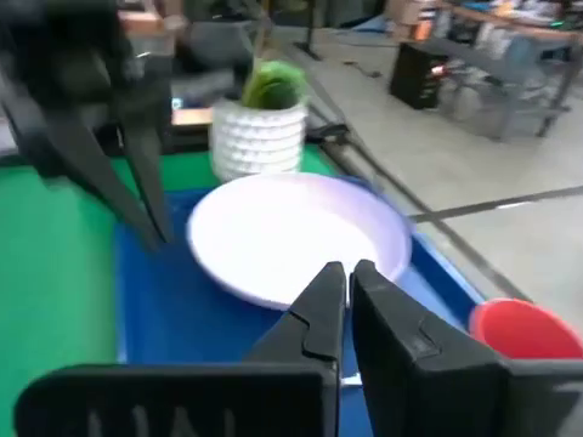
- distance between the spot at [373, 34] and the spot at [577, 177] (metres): 3.47
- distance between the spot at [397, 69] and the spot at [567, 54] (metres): 1.33
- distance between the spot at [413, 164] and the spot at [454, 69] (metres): 1.56
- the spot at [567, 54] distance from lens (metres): 2.91
